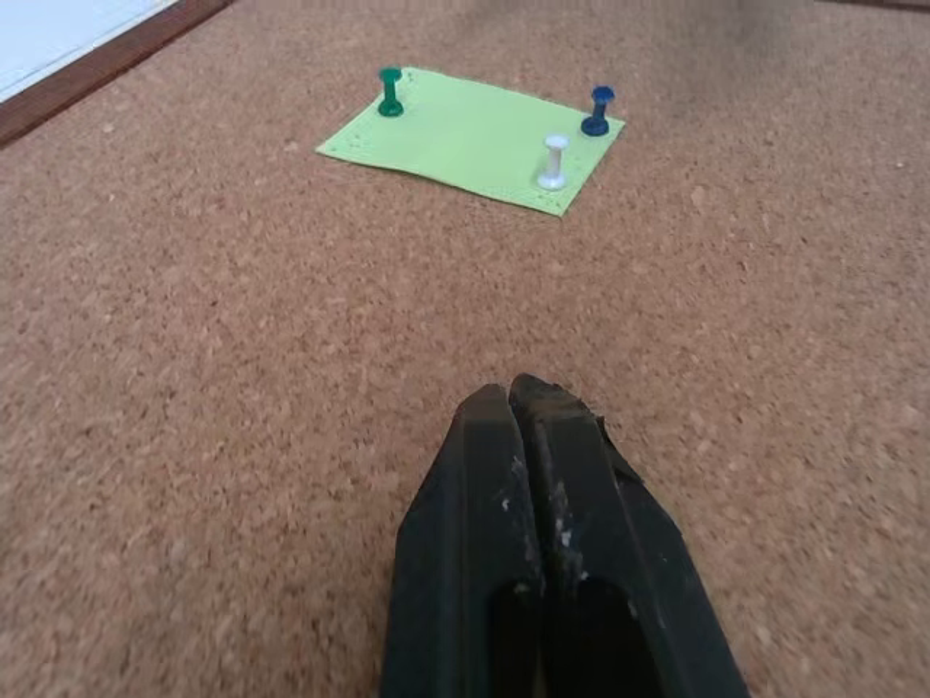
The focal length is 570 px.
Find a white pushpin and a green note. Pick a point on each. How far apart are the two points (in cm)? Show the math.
White pushpin: pixel (550, 181), depth ≈ 14.8 cm
Green note: pixel (472, 137), depth ≈ 16.0 cm
Gap across the image ≈ 2.6 cm
Depth gap = 16.0 - 14.8 = 1.2 cm
Total distance = √(gap across the image² + depth gap²) = √(2.6² + 1.2²) = 2.9 cm
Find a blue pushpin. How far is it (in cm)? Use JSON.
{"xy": [596, 124], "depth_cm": 16.0}
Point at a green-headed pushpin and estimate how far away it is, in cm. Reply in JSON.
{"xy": [388, 108], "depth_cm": 16.8}
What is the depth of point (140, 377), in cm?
11.2
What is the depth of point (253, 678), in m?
0.080
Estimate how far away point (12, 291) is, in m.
0.126
